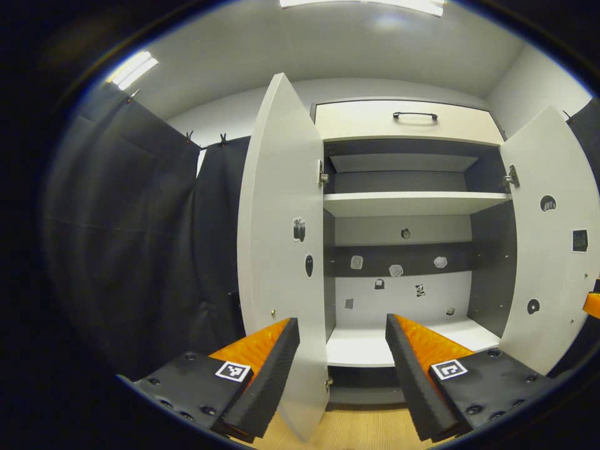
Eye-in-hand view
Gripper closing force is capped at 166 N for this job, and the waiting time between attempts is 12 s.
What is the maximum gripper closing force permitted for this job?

The maximum permitted gripper closing force is 166 N.

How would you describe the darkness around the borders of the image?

Heavy, rounded fisheye vignetting

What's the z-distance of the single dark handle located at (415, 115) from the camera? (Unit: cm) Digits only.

36.3

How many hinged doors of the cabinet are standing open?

Two hinged doors are standing open.

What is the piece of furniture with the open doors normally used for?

Storing household items

